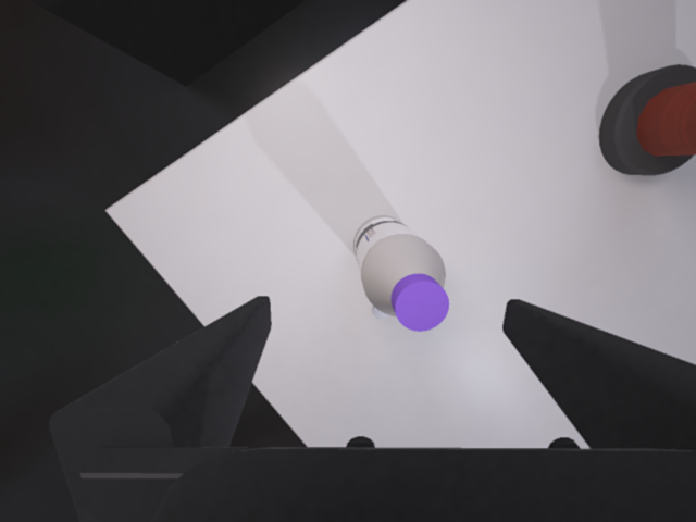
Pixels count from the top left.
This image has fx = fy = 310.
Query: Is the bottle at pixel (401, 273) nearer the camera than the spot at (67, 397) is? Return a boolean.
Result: True
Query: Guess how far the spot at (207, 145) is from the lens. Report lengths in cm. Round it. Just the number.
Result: 28
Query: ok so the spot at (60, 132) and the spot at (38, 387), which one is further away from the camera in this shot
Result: spot at (38, 387)
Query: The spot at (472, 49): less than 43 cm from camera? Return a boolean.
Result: True
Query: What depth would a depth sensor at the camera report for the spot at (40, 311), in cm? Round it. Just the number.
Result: 95
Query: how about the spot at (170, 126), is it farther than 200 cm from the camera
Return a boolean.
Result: False
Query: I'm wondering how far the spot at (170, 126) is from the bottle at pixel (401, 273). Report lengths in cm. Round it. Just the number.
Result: 88
